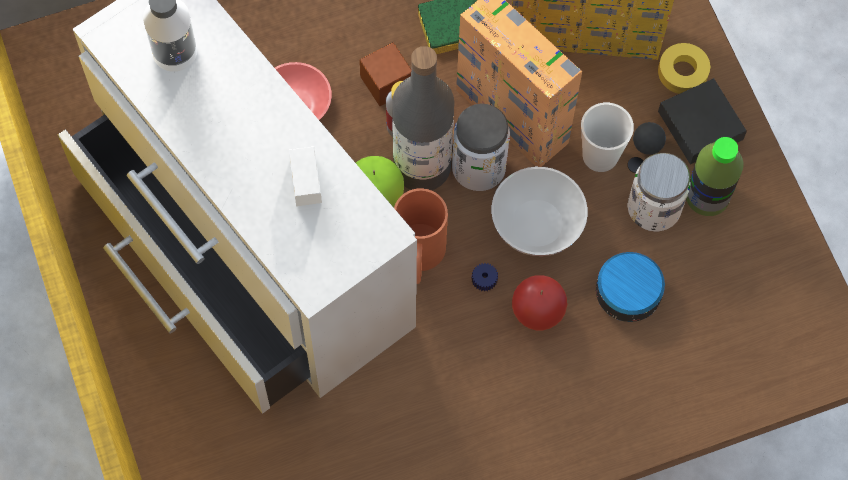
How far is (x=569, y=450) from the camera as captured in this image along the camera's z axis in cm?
224.0

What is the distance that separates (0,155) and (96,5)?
659 mm

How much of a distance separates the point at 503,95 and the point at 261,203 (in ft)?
1.349

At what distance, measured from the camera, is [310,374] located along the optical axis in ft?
7.264

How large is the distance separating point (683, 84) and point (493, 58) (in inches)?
12.11

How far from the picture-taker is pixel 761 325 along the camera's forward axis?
230.5 cm

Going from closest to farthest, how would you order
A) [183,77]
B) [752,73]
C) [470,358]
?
[183,77] < [470,358] < [752,73]

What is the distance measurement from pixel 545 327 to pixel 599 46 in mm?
412

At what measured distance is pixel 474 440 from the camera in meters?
2.244

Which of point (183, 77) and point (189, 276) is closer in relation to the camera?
point (183, 77)

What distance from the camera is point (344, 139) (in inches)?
94.44

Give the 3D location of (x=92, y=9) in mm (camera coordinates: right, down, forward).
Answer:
(-452, -314, 2470)

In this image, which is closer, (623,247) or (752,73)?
(623,247)

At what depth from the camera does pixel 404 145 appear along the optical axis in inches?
88.88

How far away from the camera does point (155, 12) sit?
78.93 inches

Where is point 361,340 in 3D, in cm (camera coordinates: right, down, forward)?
(-7.6, 12.1, 218.8)

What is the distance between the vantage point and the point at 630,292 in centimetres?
228.3
